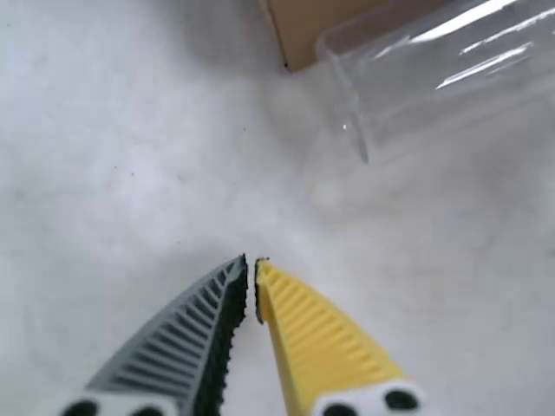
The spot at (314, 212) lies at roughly 0.14 meters from the camera.
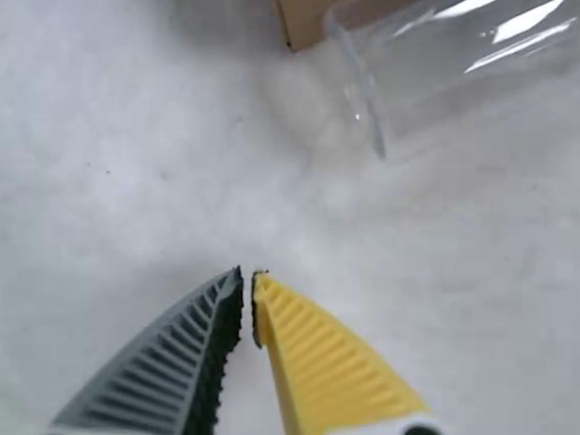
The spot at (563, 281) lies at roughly 0.14 meters from the camera.
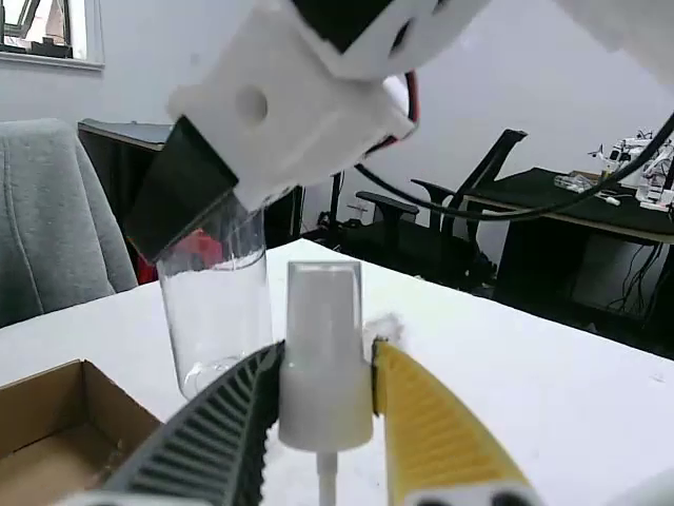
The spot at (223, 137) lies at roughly 0.11 meters from the camera.
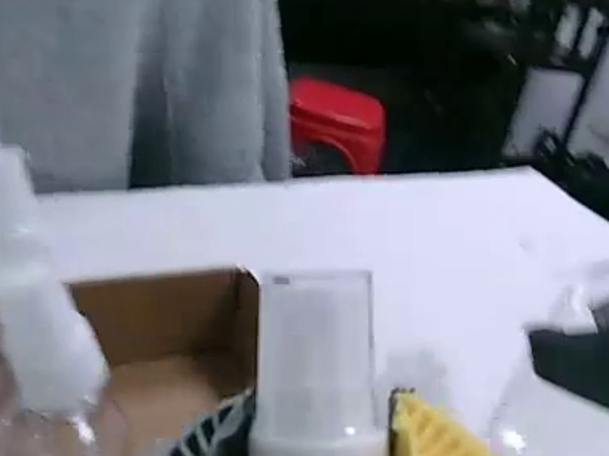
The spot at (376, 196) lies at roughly 0.62 meters from the camera.
